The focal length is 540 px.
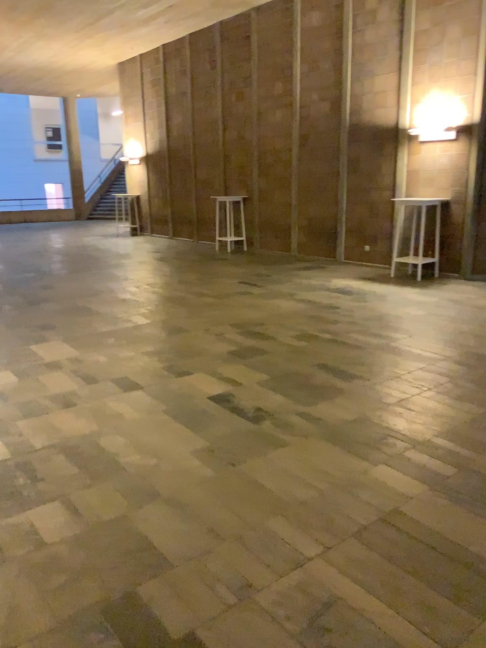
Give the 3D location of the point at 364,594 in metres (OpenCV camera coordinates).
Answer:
(0.45, 1.03, 1.99)

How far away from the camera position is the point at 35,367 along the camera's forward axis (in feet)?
14.4

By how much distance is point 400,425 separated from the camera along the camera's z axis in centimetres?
335

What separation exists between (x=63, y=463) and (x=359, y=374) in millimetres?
2295

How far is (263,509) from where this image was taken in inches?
98.9

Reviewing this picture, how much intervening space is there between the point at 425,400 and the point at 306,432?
3.26 ft

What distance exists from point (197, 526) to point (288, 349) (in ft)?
8.32

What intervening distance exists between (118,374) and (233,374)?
89 centimetres

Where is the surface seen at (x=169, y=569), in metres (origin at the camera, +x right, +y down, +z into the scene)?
(-0.28, 1.00, 2.12)

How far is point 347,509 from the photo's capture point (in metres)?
2.50

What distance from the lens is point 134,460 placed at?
294 cm

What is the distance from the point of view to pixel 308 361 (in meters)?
4.46

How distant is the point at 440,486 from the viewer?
2684mm

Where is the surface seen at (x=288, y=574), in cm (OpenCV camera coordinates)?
(18, 100, 209)

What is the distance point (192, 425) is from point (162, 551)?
1185 millimetres

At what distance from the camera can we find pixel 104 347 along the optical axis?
484 centimetres

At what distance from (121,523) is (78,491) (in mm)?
381

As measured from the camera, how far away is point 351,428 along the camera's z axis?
10.9ft
